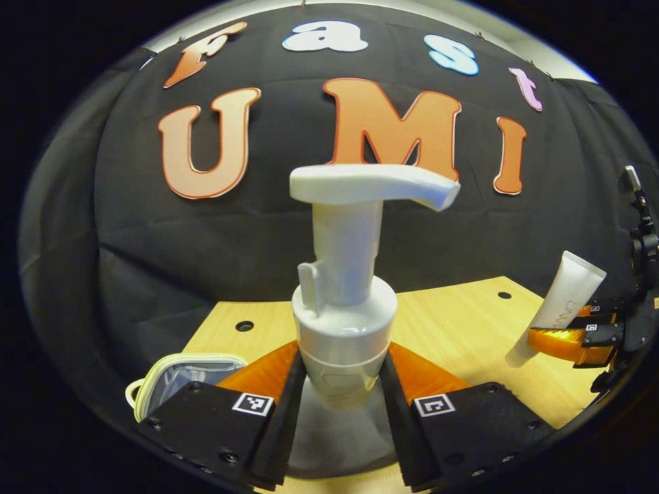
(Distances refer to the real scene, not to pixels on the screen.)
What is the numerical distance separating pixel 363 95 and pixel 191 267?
2.380 feet

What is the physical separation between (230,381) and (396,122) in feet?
1.983

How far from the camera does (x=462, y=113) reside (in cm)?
42.7

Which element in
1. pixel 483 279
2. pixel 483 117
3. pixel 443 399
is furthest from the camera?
pixel 483 279

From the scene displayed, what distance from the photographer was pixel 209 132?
405 millimetres

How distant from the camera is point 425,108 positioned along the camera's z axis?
423 mm

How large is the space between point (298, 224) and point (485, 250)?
0.644m

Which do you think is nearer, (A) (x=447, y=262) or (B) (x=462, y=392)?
(B) (x=462, y=392)

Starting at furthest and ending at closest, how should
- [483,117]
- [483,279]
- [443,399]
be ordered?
[483,279], [483,117], [443,399]

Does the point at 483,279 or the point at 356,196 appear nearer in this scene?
the point at 356,196

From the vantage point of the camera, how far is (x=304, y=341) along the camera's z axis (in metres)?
0.096

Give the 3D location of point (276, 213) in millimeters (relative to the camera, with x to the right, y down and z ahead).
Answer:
(-132, -94, 529)

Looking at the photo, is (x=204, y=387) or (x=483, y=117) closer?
(x=204, y=387)

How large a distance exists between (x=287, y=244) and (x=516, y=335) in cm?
68.6

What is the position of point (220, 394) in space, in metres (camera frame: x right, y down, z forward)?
(-0.048, 0.070, 0.063)

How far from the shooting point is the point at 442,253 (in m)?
0.616

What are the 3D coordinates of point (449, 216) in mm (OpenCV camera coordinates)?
(352, -104, 564)

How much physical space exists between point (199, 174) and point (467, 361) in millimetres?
793

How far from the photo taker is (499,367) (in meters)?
0.286

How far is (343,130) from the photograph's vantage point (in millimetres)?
449

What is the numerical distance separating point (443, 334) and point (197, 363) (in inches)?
21.72

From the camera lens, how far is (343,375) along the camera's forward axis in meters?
0.097

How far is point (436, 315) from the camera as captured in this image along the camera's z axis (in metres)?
0.519
